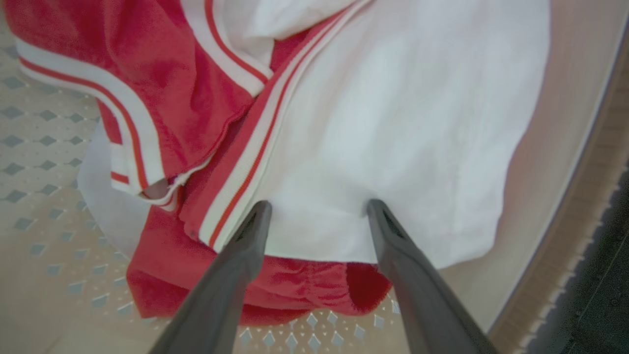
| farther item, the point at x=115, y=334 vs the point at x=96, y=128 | The point at x=96, y=128. |
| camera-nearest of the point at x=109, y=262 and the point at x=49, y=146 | The point at x=49, y=146. |
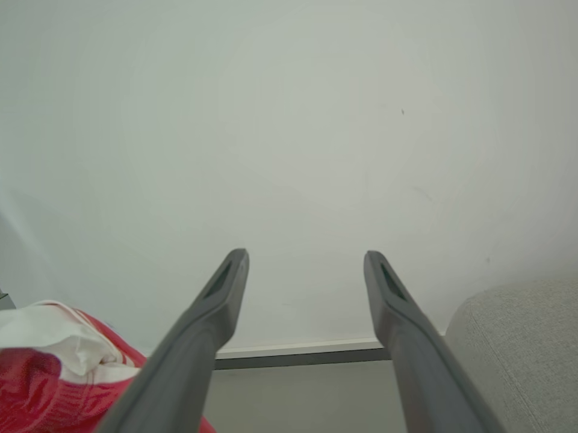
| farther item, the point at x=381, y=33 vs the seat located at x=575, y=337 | The point at x=381, y=33. |
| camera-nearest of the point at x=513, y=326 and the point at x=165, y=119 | The point at x=513, y=326. |
